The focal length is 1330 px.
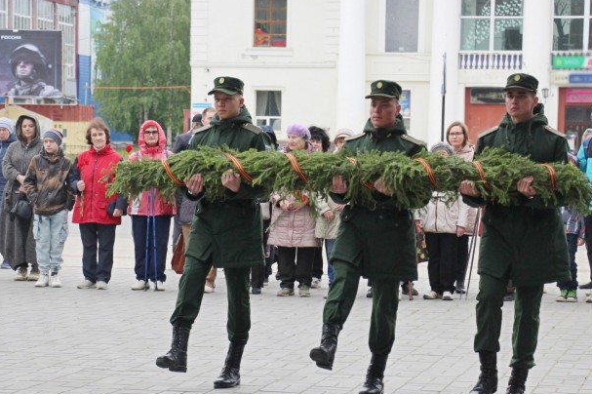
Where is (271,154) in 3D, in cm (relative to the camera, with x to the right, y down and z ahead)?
(-15, -27, 839)

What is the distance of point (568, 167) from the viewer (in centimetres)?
798

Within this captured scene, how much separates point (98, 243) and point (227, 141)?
7.20 metres

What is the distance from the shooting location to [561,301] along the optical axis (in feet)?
47.9

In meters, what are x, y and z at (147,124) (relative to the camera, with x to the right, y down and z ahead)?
(-1.64, -0.80, 14.64)

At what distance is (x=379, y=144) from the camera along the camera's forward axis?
27.7ft

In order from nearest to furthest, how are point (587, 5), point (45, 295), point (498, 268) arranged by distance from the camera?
point (498, 268) → point (45, 295) → point (587, 5)

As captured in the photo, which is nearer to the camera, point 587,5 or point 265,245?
point 265,245

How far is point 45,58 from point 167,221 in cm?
5493

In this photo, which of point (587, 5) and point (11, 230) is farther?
point (587, 5)

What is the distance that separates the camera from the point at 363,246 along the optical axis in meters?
8.41

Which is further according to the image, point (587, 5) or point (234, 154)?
point (587, 5)

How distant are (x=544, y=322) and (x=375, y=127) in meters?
4.83

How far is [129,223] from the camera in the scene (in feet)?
89.6

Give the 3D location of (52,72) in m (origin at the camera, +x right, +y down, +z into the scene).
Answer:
(-12.57, -6.41, 68.49)

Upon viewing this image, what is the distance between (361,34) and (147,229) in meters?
40.4

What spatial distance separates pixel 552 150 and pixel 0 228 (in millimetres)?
9904

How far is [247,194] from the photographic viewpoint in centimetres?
856

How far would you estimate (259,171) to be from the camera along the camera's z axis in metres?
8.29

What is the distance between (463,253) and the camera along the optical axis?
14.9 m

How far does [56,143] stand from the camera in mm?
15343

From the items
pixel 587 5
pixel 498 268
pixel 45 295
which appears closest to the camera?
pixel 498 268

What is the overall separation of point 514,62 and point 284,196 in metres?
47.6
